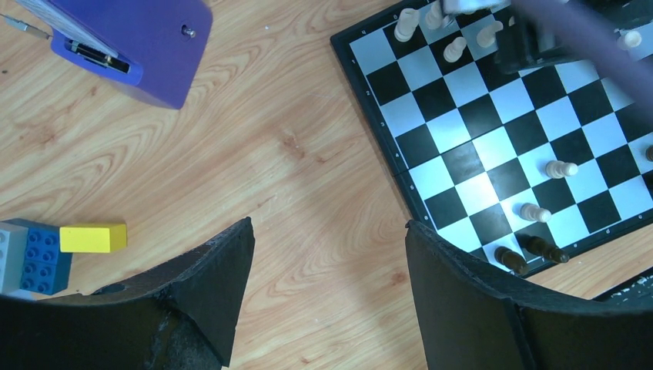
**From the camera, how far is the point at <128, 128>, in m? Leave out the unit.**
0.336

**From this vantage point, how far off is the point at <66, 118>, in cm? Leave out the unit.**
33.8

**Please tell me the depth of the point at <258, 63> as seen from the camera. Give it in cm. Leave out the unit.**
32.7

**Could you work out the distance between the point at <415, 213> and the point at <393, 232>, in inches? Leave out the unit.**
1.3

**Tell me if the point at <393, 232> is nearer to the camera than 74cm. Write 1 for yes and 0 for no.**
1

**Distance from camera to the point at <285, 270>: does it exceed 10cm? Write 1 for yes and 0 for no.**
1

